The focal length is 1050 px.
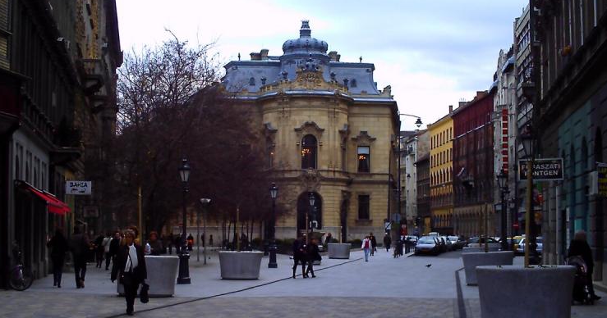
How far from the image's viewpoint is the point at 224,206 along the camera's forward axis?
5562 cm

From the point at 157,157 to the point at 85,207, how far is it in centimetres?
535

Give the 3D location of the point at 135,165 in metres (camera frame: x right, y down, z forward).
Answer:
(-6.97, 0.29, 43.57)

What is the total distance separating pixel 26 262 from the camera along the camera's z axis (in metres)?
30.7

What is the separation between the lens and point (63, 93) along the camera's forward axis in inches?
1635

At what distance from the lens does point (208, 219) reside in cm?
6544

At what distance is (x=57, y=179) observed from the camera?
1529 inches

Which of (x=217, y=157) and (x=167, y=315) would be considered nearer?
(x=167, y=315)

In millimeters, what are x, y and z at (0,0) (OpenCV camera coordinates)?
(-7394, -3877, 25530)

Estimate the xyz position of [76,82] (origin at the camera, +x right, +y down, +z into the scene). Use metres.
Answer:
(-9.62, -3.26, 44.43)

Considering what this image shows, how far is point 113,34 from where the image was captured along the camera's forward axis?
7760cm

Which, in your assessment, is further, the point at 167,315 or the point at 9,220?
the point at 9,220

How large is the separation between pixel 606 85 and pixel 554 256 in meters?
15.6

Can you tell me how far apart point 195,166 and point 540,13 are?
621 inches

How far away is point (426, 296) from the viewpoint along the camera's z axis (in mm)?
25828

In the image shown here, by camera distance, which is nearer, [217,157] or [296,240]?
[296,240]

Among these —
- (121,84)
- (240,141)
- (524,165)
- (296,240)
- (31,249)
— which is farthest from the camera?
(240,141)

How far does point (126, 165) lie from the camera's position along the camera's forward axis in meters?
46.7

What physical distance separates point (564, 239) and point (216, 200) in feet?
67.6

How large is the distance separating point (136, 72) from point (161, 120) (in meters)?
2.34

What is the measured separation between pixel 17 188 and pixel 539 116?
71.4 feet

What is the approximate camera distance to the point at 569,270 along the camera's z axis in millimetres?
15403

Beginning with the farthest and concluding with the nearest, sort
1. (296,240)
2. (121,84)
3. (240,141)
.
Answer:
(240,141) → (121,84) → (296,240)
